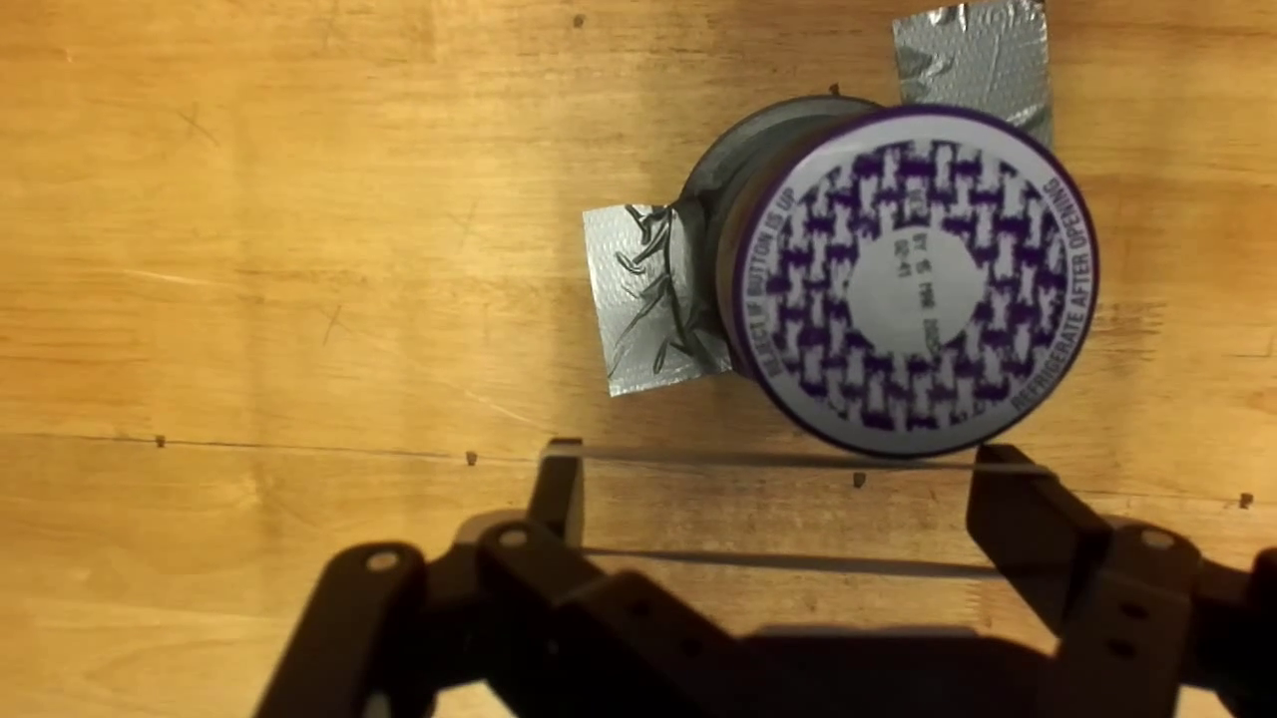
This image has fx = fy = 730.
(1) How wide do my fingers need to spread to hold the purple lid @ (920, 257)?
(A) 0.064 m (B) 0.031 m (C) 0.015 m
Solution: A
